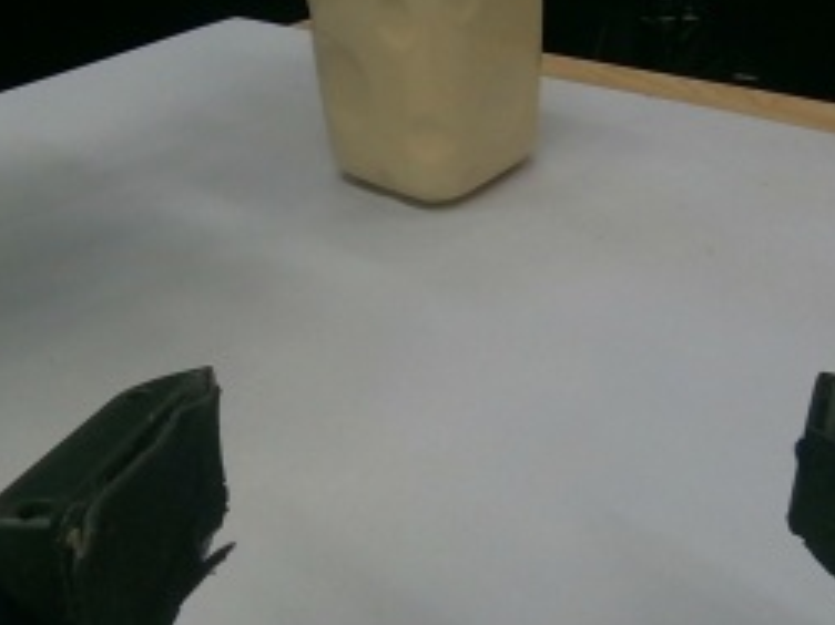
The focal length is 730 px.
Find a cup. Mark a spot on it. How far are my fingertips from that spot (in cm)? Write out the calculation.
Where the fingertips would meet: at (491, 413), depth ≈ 11.2 cm
Cup: at (430, 74), depth ≈ 28.6 cm
Forward = object depth - fingertip depth = 28.6 - 11.2 = 17.4 cm
Right of the fingertips ≈ -1.0 cm
Down from the fingertips ≈ -12.4 cm
Straight-line distance = √(forward² + right² + down²) = √(17.4² + (-1.0)² + (-12.4)²) = 21.4 cm
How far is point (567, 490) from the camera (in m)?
0.20
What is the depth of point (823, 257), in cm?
27.9
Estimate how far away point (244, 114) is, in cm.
44.5
